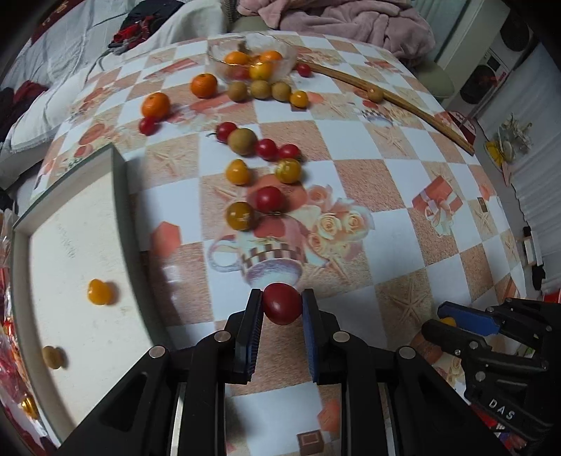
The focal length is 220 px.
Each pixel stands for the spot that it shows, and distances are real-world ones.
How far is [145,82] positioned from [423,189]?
1.477 feet

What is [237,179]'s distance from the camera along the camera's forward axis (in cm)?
17.3

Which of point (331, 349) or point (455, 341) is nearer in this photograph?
point (331, 349)

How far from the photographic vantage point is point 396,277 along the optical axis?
0.564 feet

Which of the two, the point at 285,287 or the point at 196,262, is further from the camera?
the point at 196,262

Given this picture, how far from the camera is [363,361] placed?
0.206ft

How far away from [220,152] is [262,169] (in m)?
0.048

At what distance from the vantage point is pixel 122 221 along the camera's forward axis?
137mm

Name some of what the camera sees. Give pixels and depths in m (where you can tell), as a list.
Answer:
- glass bowl (284, 61)
- small greenish fruit (52, 357)
- curved wooden stick (401, 103): 0.257 m
- white tray (77, 245)
- pink blanket (368, 21)
- red cherry tomato (281, 303): 0.109 m

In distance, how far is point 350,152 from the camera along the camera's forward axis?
21.3 centimetres

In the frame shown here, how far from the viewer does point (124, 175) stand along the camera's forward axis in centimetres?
17.1

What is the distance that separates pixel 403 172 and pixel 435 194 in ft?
0.165

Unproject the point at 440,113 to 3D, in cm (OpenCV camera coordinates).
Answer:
(31.2, -24.9, 28.6)

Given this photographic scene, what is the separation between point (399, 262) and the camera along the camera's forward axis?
0.177 meters

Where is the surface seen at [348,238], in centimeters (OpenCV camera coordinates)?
(5.6, -0.1, 17.9)

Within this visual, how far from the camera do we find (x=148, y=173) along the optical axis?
0.597 ft

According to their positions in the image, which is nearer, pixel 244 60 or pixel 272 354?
pixel 272 354

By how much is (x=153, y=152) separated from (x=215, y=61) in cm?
13.8
